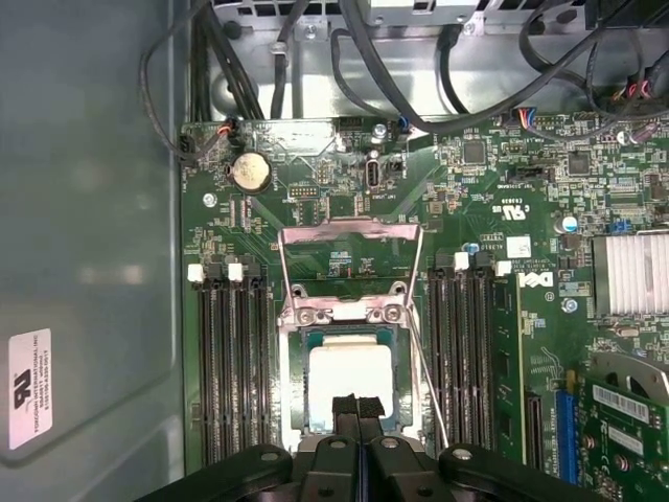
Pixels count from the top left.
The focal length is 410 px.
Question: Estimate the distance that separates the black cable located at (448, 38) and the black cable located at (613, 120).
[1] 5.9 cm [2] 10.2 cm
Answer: 2

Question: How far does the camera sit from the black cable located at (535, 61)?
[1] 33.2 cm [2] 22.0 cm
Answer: 2

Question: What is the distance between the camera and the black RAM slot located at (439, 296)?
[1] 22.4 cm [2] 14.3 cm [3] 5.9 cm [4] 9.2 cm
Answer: 1

